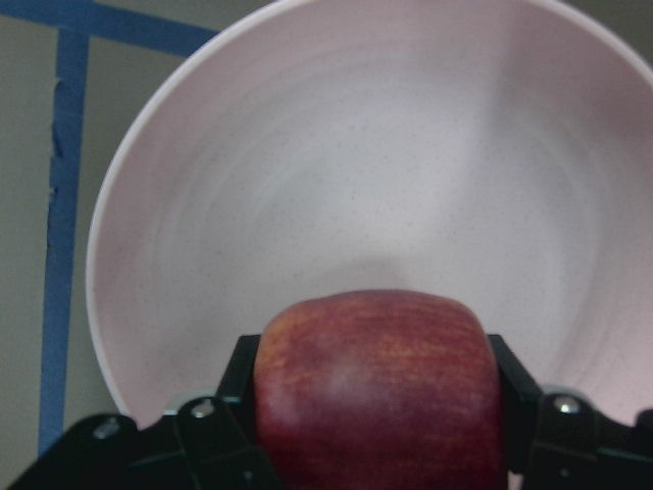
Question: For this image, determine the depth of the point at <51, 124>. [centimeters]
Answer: 16 centimetres

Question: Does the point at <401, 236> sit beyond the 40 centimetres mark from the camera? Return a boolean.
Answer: False

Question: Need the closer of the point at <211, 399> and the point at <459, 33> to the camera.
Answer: The point at <211, 399>

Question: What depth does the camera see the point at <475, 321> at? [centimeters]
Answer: 13 centimetres

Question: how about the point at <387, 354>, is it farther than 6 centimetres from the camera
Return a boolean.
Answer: True

